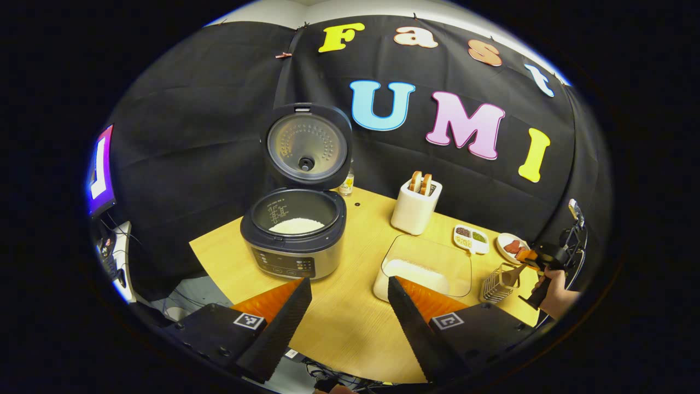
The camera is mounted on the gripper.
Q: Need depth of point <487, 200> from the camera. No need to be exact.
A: Around 68 cm.
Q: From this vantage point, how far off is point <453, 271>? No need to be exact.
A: It's 40 cm away.
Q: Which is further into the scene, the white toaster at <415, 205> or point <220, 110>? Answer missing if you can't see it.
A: It would be point <220, 110>.
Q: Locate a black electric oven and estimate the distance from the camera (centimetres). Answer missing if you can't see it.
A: missing
